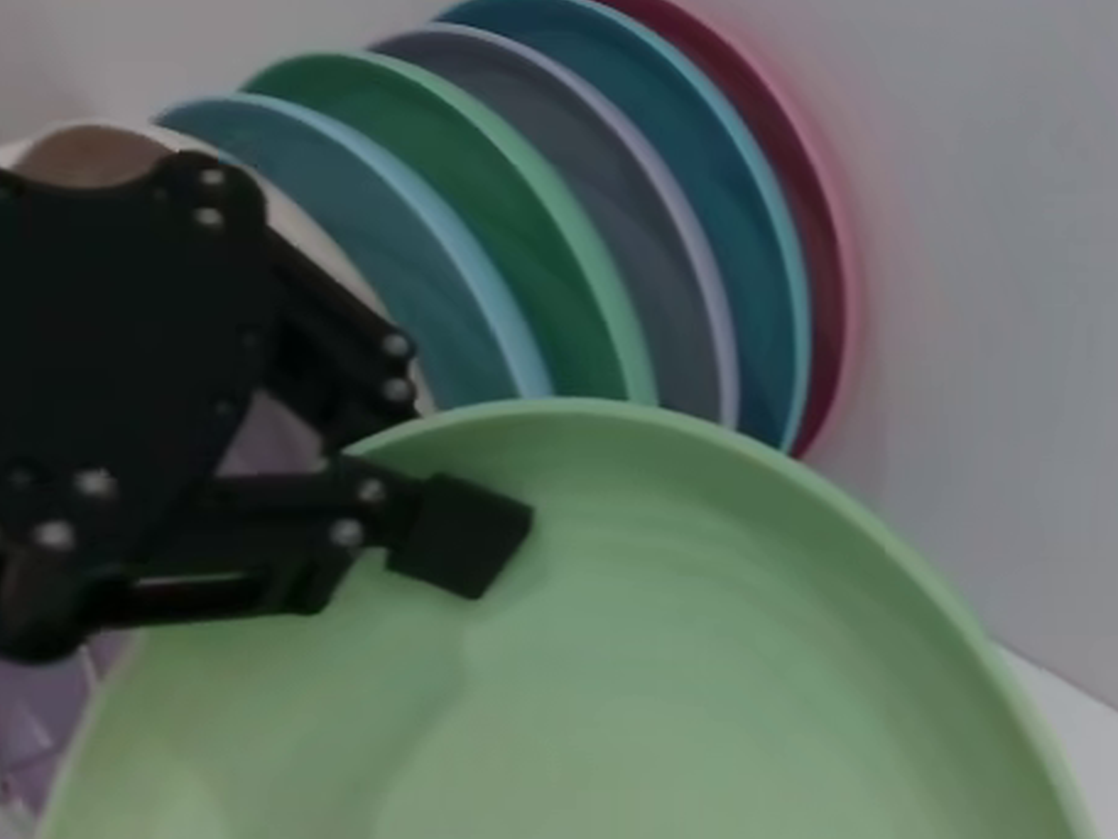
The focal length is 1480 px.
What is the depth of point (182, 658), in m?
0.30
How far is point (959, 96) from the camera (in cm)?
42.6
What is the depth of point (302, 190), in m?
0.39
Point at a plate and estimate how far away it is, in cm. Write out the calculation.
Position in the image: (626, 190)
Opposite edges: (453, 26), (736, 374)
Size in the image = √((736 − 453)² + (374 − 26)²) = 449 px
True size ≈ 13.1 cm
Distance = focal length × true size ÷ size in the image = 1480 × 13.1 ÷ 449 = 43.2 cm
